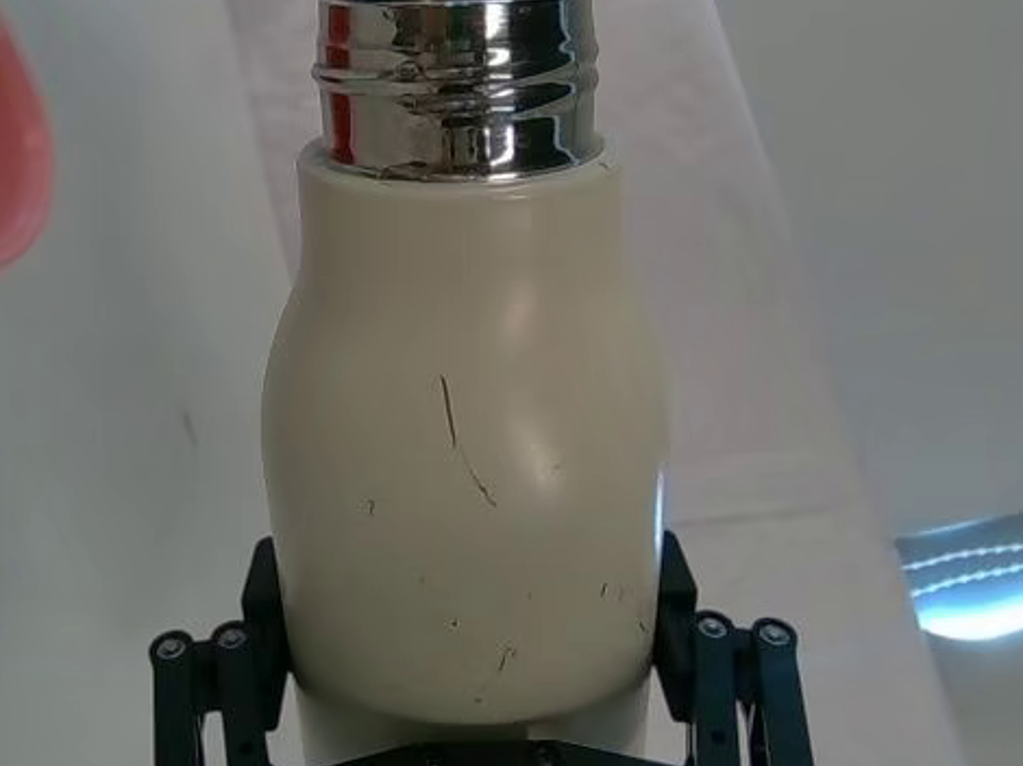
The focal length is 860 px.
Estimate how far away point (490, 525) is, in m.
0.126
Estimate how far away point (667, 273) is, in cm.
54.0
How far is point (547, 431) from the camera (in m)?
0.124
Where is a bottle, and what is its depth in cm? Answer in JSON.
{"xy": [466, 442], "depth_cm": 12.3}
